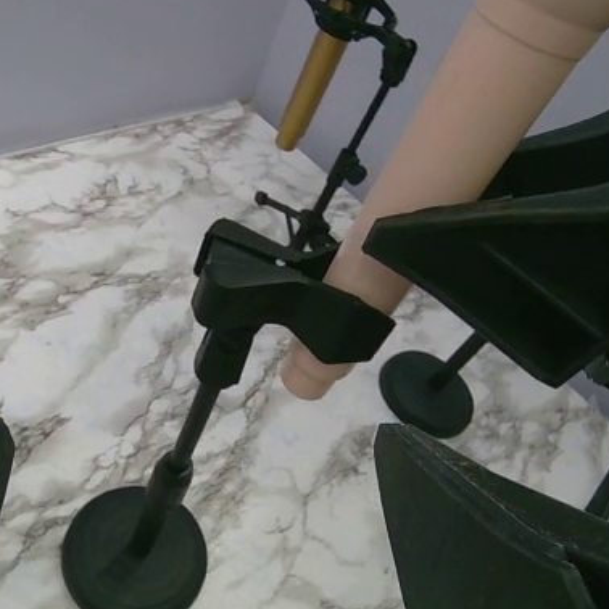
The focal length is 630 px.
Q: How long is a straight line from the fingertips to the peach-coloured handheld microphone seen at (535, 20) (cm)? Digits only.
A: 14.4
